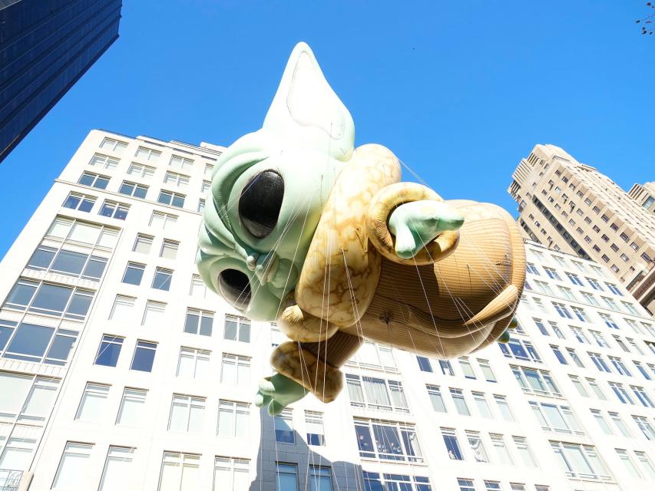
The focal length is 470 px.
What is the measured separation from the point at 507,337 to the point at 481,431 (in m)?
14.8

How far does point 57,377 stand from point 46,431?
6.47 feet

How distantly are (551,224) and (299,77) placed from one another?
68.2 meters

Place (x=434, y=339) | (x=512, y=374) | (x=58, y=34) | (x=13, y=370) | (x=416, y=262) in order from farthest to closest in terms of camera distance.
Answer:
(x=58, y=34)
(x=512, y=374)
(x=13, y=370)
(x=434, y=339)
(x=416, y=262)

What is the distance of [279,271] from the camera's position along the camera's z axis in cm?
598

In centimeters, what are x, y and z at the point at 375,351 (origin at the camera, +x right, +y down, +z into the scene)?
(219, 491, 2158)

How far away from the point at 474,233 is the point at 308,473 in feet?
39.1

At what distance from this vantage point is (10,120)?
5531cm

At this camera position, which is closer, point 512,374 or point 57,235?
point 57,235

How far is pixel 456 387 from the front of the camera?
21.8 meters

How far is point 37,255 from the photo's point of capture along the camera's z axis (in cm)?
1893

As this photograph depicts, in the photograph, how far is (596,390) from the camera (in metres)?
25.7

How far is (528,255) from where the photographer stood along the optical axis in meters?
36.2

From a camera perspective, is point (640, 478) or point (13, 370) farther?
point (640, 478)

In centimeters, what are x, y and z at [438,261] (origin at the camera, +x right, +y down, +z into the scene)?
(133, 19, 557)

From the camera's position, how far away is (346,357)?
272 inches

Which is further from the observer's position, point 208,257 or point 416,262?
point 208,257

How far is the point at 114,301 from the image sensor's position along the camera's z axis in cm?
1831

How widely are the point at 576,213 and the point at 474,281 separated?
64982 mm

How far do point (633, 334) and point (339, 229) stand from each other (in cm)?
3445

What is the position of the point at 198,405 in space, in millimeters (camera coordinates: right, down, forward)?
(-4433, 5497, 16022)

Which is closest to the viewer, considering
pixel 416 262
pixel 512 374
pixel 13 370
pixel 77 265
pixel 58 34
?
pixel 416 262

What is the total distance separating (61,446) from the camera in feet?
43.7
